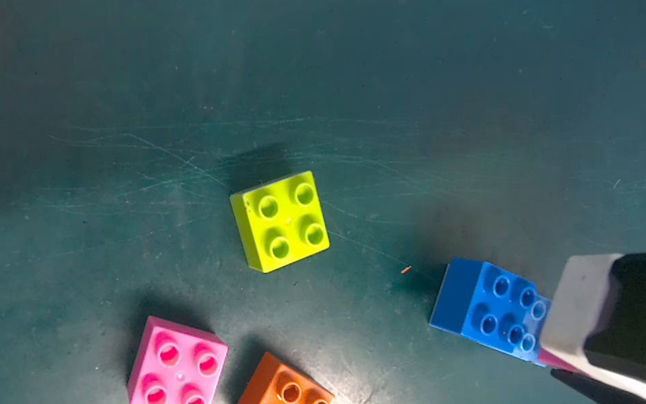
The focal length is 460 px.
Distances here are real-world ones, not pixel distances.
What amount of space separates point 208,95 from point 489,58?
14.4 centimetres

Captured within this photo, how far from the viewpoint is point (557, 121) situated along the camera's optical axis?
0.27 meters

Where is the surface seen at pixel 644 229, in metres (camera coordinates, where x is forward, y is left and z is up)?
(0.308, -0.184, -0.017)

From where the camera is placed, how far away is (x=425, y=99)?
0.765 feet

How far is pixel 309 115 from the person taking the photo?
206 mm

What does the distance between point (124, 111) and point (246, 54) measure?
0.06 meters

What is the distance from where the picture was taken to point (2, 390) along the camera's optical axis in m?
0.15

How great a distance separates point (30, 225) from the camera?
0.16 metres

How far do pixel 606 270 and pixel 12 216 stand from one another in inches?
7.65

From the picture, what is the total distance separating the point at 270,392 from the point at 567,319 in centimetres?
10.9

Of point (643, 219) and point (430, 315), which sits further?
point (643, 219)

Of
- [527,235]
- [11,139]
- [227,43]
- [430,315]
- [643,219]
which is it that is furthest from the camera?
[643,219]

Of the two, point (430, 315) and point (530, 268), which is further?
point (530, 268)

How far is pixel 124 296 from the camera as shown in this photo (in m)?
0.17

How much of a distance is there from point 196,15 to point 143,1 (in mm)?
21

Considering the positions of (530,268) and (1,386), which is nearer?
(1,386)

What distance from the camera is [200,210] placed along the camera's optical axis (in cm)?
18.6

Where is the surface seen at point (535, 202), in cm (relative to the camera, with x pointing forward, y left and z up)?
(26.8, -10.9, -0.1)

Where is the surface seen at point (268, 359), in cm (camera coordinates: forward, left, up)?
(19.6, 2.5, -6.5)

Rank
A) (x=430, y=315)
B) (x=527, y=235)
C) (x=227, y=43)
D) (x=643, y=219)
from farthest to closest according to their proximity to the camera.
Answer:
(x=643, y=219) > (x=527, y=235) > (x=430, y=315) > (x=227, y=43)

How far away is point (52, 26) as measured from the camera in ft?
0.52

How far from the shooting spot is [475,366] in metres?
0.26
